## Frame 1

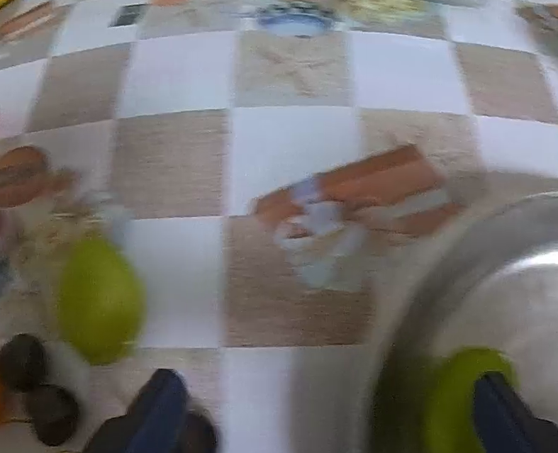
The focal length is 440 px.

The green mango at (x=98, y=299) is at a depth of 16 cm.
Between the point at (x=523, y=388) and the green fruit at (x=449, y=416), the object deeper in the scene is the point at (x=523, y=388).
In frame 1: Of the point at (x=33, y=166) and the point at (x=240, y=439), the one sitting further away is the point at (x=33, y=166).
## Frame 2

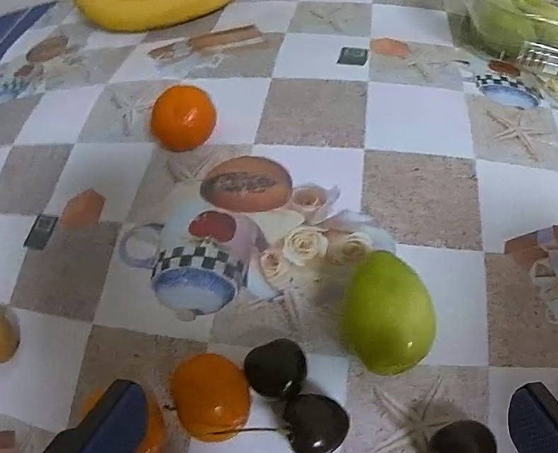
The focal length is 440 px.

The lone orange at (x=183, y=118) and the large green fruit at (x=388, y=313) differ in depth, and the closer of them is the large green fruit.
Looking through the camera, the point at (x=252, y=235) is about 23 cm away.
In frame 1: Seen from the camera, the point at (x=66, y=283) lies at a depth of 16 cm.
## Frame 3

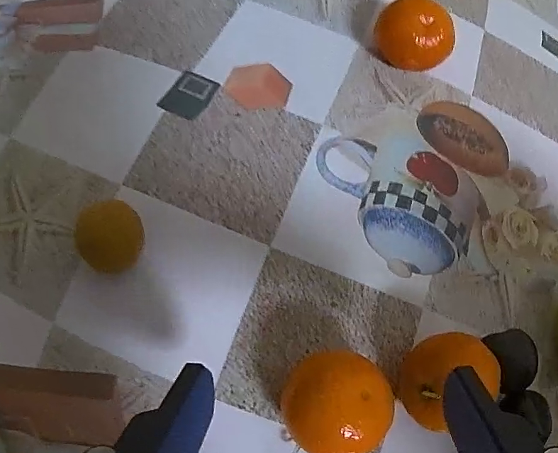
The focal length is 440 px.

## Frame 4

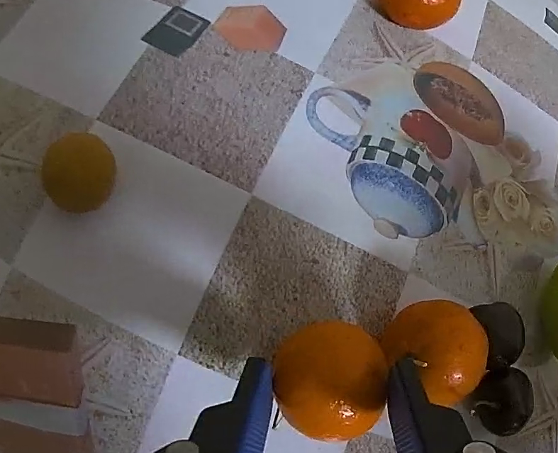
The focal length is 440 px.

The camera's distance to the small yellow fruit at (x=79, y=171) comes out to 13 cm.
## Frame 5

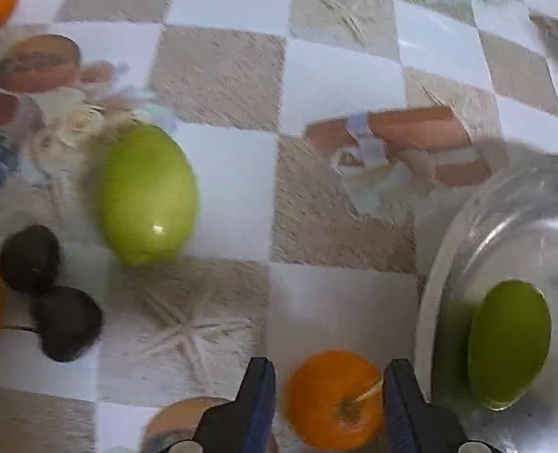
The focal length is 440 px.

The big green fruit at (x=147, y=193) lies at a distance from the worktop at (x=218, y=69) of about 9 cm.
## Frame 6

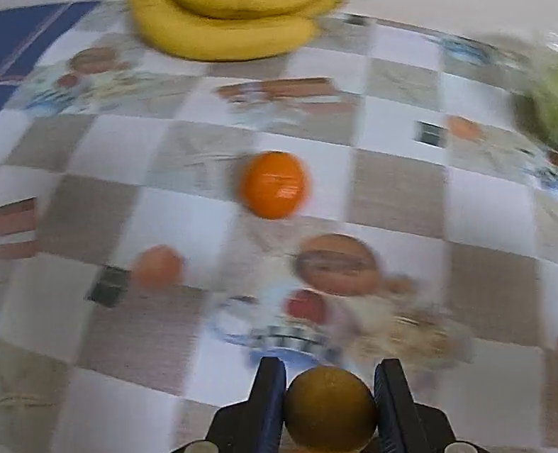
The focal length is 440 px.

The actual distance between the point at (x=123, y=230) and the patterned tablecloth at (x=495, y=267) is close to 23 cm.
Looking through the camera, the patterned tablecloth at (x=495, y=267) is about 25 cm away.
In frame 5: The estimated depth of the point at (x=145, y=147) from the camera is 15 cm.
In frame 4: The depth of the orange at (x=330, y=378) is 11 cm.
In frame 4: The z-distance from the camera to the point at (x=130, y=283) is 14 cm.
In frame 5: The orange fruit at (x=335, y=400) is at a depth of 13 cm.
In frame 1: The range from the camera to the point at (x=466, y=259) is 17 cm.
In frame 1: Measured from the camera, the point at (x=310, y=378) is 18 cm away.
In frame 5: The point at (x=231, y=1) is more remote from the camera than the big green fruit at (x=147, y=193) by 8 cm.
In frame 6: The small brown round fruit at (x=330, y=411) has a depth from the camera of 10 cm.
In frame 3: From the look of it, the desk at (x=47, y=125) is 18 cm from the camera.
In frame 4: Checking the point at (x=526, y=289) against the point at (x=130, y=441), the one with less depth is the point at (x=130, y=441).
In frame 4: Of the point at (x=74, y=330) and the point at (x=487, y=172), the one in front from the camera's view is the point at (x=74, y=330).
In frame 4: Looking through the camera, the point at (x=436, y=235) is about 17 cm away.
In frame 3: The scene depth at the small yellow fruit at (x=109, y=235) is 14 cm.
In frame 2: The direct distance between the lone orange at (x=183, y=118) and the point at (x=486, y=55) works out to 23 cm.
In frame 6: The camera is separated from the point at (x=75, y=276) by 25 cm.
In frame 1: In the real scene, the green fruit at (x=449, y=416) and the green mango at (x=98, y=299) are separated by 14 cm, point to point.
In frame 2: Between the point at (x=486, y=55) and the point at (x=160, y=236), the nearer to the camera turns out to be the point at (x=160, y=236).
